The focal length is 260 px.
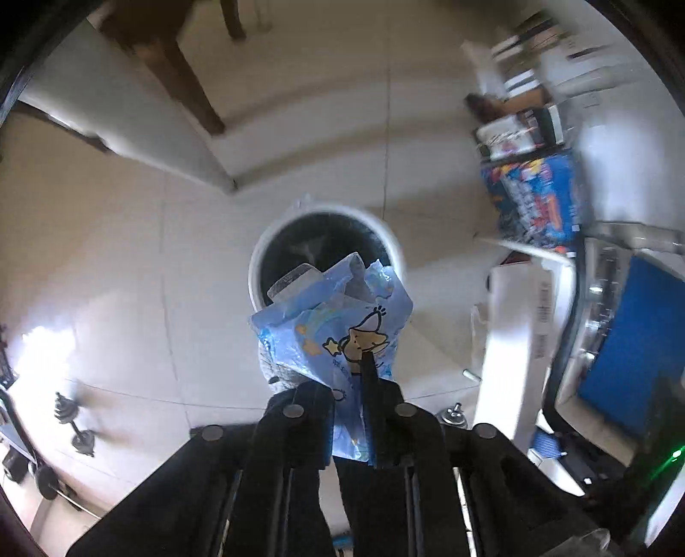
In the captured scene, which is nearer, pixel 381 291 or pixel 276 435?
pixel 276 435

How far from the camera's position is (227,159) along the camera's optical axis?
1.837 ft

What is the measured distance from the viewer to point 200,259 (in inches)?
23.70

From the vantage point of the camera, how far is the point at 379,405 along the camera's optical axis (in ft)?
0.254

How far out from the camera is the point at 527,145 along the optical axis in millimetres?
507

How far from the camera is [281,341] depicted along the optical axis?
0.333 ft

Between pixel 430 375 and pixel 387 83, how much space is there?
0.930 metres

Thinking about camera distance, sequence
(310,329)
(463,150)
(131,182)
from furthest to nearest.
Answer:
(463,150), (131,182), (310,329)

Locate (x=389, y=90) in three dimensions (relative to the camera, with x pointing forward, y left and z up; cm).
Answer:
(59.0, -12.9, 58.2)

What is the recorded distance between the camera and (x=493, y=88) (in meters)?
0.624

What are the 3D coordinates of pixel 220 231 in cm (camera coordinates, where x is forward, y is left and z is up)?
(59.9, 31.5, 15.1)

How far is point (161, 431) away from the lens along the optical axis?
0.670 meters

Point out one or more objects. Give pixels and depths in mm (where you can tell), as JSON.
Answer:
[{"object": "dark wooden table leg", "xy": [180, 73]}, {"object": "blue printed pack", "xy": [540, 202], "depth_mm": 558}, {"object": "crumpled blue plastic wrapper", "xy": [334, 317], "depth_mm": 104}, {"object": "white round trash bin", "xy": [396, 253]}, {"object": "blue chair seat", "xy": [634, 351]}]

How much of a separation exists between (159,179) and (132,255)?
0.223 meters

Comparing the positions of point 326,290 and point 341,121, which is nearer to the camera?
point 326,290

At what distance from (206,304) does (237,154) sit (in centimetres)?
40.0

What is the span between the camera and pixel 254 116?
547mm

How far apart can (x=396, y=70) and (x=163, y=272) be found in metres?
0.889
